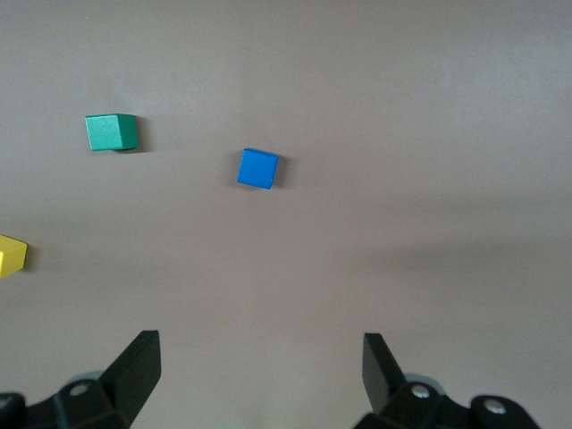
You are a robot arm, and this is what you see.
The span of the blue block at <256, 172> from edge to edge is 2.0 inches.
